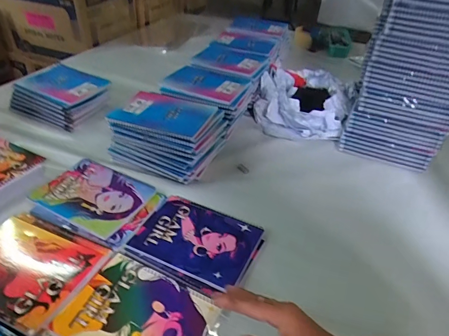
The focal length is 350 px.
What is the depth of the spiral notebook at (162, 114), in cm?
75.5
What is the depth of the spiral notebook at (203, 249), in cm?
61.3
